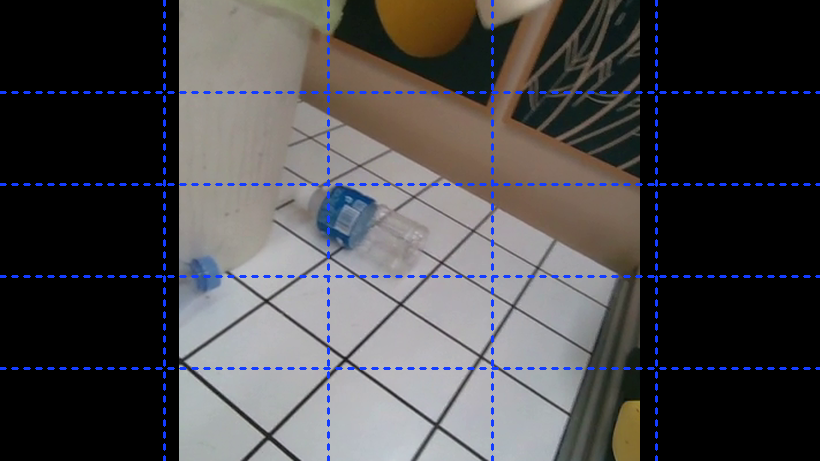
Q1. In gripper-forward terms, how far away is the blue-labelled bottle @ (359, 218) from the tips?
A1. About 40.1 centimeters, forward only.

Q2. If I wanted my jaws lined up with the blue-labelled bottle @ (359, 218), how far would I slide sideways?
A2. Close to 3.2 centimeters left.

